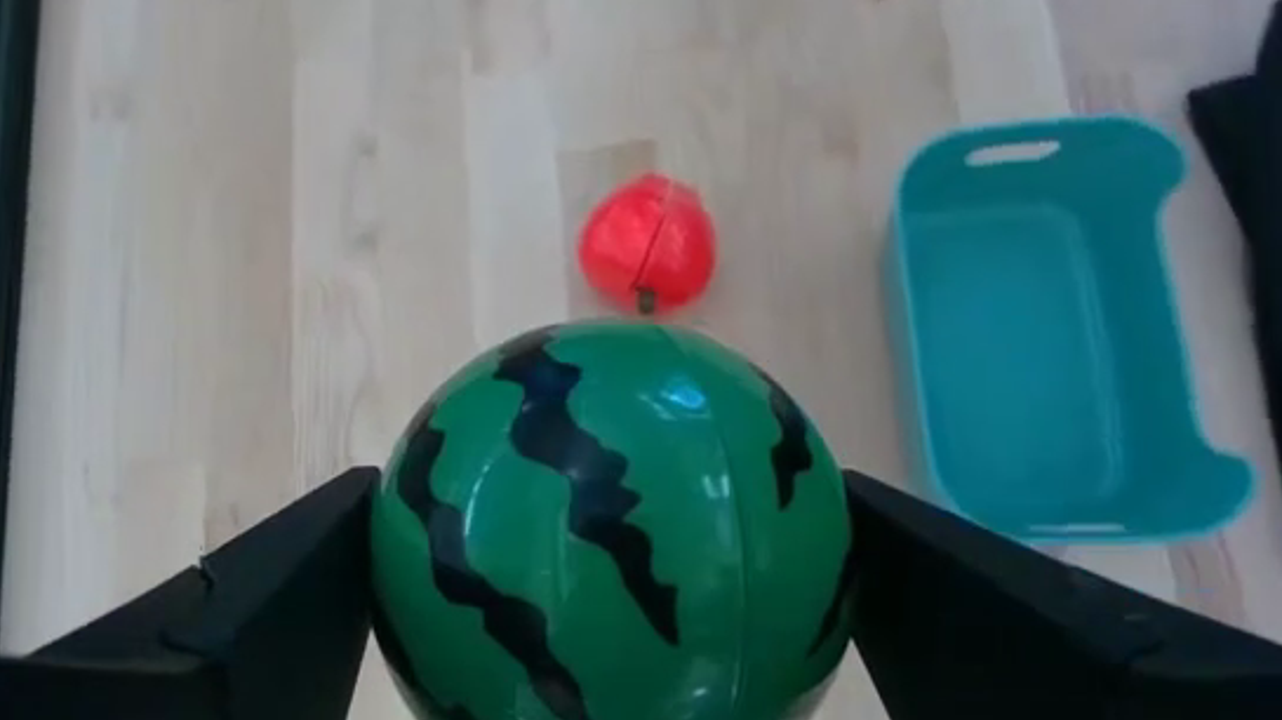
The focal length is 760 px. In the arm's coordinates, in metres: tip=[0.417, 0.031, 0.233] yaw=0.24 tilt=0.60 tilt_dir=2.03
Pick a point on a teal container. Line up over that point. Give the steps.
Teal container: at (1062, 450)
Going straight down, the gripper lands at: (617, 511)
Error right in the picture ≈ 0.172 m
Error up in the picture ≈ 0.037 m
Picture right, in the arm's axes = (cos(yaw), sin(yaw)) = (cos(0.24), sin(0.24)) = (0.971, 0.238)
Picture up, in the arm's axes = (-sin(yaw), cos(yaw)) = (-0.238, 0.971)
Move = error right × picture right + error up × picture up = 0.172 × (0.971, 0.238) + 0.037 × (-0.238, 0.971) = (0.158, 0.077) m
New position = tip + move = (0.417, 0.031) + (0.158, 0.077) = (0.575, 0.108) m
Distance to move = √(0.158² + 0.077²) = 0.176 m
Lined up before moving (within 0.02 m)? 0.176 ≥ 0.02, so no
